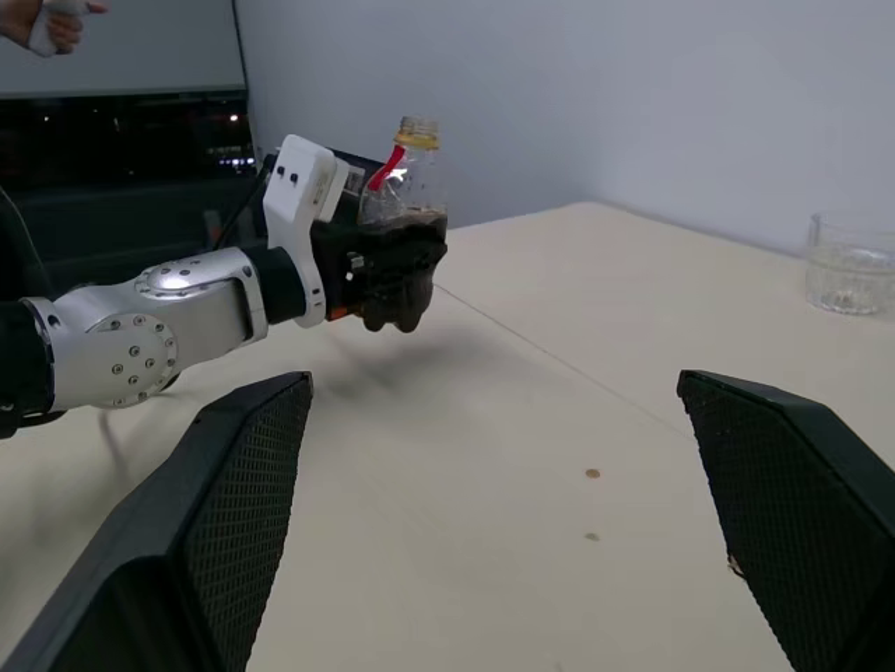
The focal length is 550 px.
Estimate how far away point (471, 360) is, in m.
0.442
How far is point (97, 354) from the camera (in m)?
0.268
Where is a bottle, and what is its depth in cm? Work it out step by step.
Location: (406, 195)
Opposite edges: (402, 227), (406, 116)
Size in the image = √((406 - 402)² + (227 - 116)²) = 111 px
True size ≈ 7.3 cm
Distance from the camera = focal length × true size / size in the image = 550 × 7.3 / 111 = 36.2 cm
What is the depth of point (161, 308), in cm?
28.7
